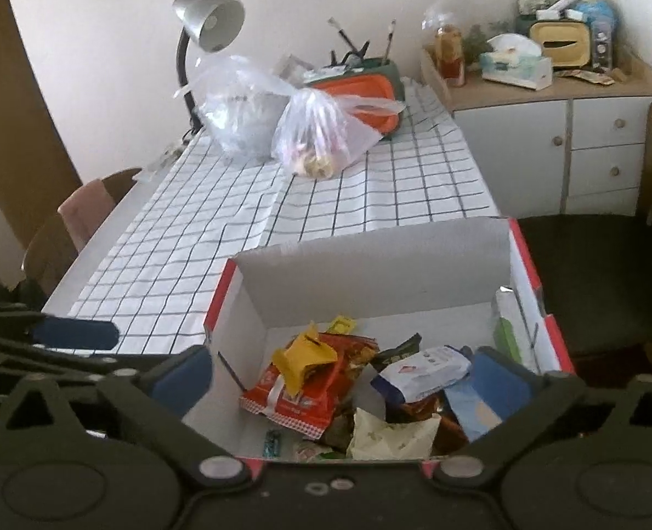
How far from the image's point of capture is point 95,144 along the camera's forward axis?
1235 mm

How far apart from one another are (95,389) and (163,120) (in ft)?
4.234

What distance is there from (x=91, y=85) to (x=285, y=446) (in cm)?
129.9

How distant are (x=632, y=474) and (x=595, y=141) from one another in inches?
39.86

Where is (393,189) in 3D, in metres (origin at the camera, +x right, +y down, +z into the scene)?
(0.105, -0.118, 0.628)

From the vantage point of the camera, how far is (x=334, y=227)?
586 millimetres

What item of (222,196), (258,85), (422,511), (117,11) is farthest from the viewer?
(117,11)

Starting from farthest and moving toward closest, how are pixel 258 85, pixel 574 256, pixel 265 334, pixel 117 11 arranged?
1. pixel 117 11
2. pixel 574 256
3. pixel 258 85
4. pixel 265 334

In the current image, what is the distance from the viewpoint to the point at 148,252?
0.667 metres

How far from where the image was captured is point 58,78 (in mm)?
1071

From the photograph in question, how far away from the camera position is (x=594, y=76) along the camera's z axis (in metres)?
0.776

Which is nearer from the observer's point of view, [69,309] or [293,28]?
[69,309]

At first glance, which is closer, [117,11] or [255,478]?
[255,478]

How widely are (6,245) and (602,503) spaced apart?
2583 mm

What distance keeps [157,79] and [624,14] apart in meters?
1.394

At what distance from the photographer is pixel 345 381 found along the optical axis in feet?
1.117

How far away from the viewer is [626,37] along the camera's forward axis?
776 mm

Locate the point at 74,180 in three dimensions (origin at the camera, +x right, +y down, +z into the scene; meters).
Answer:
(-1.814, -0.592, 2.496)

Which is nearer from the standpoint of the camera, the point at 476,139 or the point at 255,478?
the point at 255,478

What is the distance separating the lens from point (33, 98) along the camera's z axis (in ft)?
6.777

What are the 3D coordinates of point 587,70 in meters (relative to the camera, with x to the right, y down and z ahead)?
(0.670, -0.499, 0.806)

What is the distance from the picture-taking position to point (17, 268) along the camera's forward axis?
1879 millimetres

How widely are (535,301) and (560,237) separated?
0.741m
